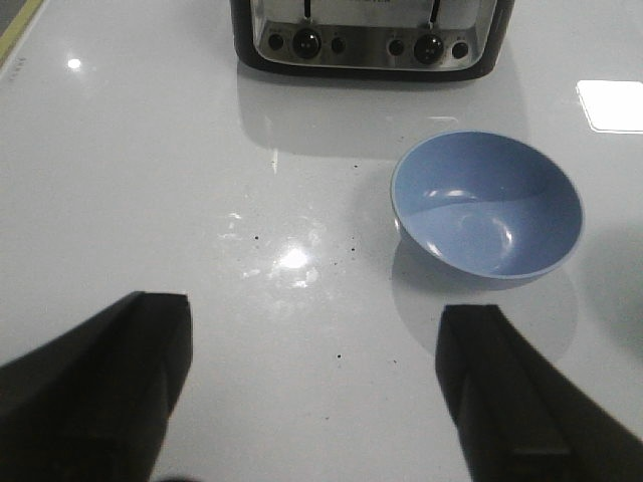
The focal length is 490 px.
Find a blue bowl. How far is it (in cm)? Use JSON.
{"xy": [485, 208], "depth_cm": 40.6}
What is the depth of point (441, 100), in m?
0.489
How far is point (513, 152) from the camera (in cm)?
38.8
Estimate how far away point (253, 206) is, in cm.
41.0
